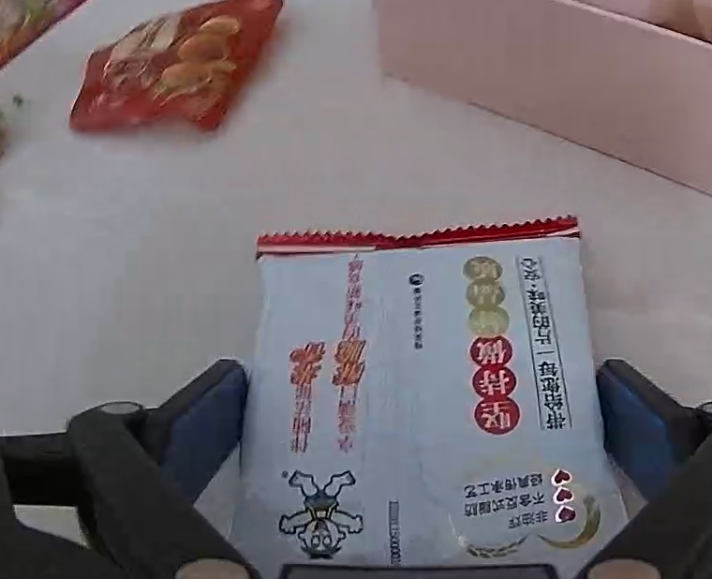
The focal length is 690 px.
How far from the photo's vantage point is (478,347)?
133 mm

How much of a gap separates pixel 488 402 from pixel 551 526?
2.6 centimetres

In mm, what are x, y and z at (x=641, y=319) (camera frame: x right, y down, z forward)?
(72, 9, 168)

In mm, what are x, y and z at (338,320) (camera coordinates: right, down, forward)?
(-4, 6, 142)

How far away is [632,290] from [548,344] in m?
0.056

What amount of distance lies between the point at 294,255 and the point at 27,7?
26.1cm

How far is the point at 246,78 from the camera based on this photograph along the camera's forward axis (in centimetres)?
24.8

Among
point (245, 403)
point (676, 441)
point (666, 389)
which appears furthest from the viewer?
point (666, 389)

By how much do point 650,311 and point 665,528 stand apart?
115mm

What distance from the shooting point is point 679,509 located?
67 mm

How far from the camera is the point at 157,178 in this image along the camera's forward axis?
22.7 centimetres

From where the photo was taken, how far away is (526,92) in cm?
20.6

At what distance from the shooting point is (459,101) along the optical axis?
9.00 inches

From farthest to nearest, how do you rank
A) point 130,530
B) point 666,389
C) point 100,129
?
point 100,129
point 666,389
point 130,530

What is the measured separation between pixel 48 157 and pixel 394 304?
0.169m

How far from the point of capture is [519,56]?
0.197 metres

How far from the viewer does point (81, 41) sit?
29.8 cm

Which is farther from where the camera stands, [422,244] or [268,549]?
[422,244]

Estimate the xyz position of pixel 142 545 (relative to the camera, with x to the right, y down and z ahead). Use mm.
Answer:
(-21, 26, 65)

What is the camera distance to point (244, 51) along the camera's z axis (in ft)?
0.807

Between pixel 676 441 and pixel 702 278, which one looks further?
pixel 702 278

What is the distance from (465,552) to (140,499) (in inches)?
2.30
